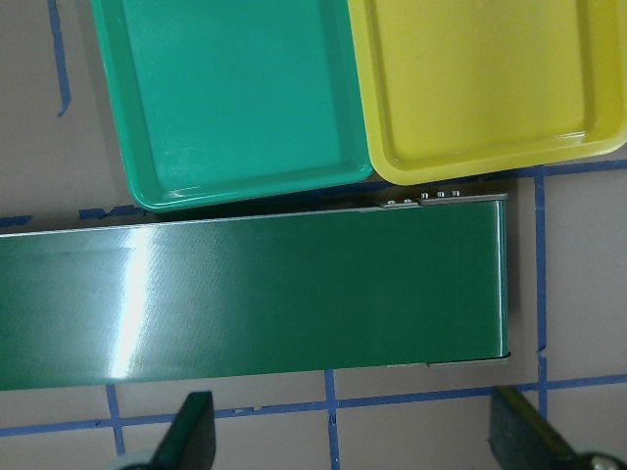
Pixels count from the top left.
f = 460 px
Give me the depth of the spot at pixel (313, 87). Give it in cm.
46.1
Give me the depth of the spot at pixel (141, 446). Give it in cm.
52.0
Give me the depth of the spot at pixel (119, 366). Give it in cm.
43.1
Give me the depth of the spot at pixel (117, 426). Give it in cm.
51.6
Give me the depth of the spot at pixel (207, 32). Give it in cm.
45.4
